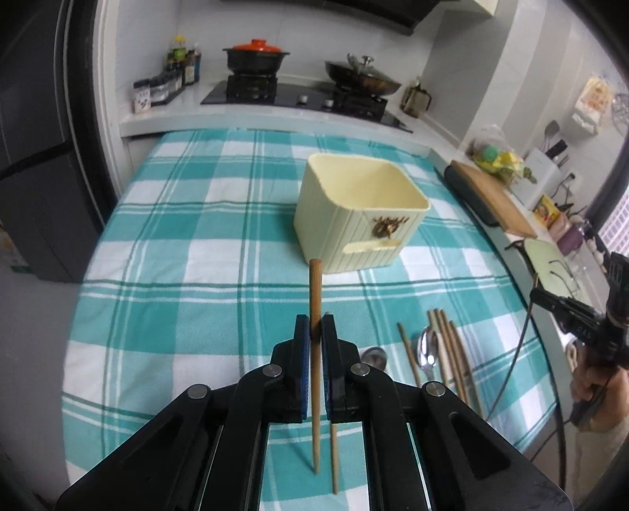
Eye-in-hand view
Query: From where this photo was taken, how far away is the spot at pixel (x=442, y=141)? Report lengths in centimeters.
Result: around 82.9 cm
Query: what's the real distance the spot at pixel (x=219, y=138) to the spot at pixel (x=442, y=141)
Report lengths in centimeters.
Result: around 85.9 cm
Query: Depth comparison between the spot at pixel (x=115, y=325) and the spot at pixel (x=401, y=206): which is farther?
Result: the spot at pixel (x=401, y=206)
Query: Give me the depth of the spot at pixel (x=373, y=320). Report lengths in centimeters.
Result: around 31.3 cm
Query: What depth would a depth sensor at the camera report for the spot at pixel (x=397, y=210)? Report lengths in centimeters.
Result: around 27.4 cm
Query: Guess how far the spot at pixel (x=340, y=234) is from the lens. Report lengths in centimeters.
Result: around 28.4 cm
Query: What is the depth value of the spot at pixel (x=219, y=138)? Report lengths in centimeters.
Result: around 53.5 cm
